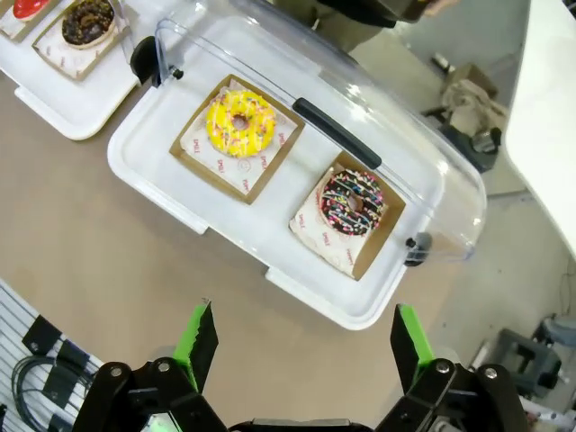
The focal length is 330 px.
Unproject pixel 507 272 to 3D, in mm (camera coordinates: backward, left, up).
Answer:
(-1696, -1357, -297)

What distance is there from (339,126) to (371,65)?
150.9cm

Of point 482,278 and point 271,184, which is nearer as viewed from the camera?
point 271,184

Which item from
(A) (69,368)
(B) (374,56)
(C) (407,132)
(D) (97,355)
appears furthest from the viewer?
(B) (374,56)

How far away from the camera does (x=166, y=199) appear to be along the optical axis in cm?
39.8

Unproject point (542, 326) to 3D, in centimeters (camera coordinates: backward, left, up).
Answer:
(-176.3, -183.3, -73.6)

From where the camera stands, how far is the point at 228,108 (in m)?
0.407

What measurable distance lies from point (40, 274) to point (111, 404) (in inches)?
16.67

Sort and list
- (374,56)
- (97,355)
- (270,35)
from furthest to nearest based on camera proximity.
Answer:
(374,56)
(97,355)
(270,35)

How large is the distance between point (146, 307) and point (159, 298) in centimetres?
2.4

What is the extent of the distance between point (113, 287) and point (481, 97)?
141.7 centimetres

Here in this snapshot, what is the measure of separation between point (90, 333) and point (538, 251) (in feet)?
8.085

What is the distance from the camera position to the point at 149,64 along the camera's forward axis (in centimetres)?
36.1

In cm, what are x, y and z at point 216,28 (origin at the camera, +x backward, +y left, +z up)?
(-26.2, 6.8, 18.4)

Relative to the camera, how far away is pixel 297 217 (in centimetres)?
45.3

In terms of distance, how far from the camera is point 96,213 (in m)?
0.396

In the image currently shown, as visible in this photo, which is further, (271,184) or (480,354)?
(480,354)

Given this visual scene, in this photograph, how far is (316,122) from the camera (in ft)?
0.886

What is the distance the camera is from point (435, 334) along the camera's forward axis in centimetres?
154.7

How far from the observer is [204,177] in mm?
422

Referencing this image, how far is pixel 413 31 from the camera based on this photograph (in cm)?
161.3

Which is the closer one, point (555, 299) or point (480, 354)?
point (480, 354)

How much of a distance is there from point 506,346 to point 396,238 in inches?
69.67
